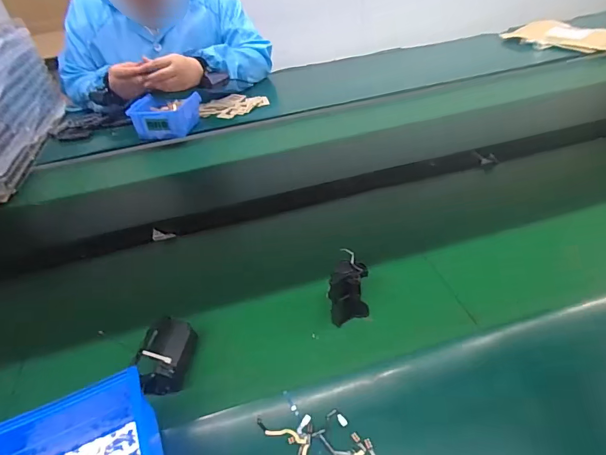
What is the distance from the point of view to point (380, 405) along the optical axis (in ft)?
1.15

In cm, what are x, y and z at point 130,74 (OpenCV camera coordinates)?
(-39.4, -34.9, 87.7)

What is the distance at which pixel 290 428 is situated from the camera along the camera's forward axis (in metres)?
0.35

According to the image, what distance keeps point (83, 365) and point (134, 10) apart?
0.93 m

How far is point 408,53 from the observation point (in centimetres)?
116.8

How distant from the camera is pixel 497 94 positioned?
112.2 centimetres

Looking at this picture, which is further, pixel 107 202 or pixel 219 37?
pixel 219 37

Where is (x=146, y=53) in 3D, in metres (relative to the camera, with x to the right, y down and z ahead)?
(-0.430, -0.476, 1.051)

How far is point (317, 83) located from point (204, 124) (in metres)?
0.44

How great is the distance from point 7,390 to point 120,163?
63.1 centimetres

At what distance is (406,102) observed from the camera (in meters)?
1.21

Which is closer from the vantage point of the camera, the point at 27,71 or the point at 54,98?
the point at 27,71

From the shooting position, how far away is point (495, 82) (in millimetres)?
1116

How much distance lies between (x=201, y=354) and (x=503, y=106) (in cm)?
110.9

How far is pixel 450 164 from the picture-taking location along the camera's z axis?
0.67 m

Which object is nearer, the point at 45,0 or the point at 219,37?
the point at 219,37

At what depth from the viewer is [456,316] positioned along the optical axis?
17.26 inches

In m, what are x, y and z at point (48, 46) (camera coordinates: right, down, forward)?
(-1.034, -0.735, 1.558)

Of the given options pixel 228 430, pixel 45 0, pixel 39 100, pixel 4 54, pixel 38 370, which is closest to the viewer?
pixel 228 430

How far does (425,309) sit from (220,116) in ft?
2.23

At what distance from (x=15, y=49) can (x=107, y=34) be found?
22.5 cm

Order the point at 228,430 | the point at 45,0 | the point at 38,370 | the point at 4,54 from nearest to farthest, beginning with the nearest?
1. the point at 228,430
2. the point at 38,370
3. the point at 4,54
4. the point at 45,0

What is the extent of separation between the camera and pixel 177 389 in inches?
15.58
